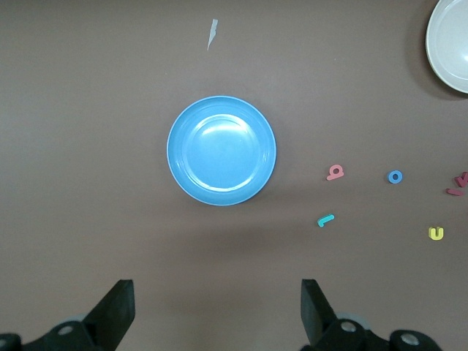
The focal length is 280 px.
Q: Verify: TCP axis passes within 38 millimetres of the blue plate at (221,146). (Y/N)
A: N.
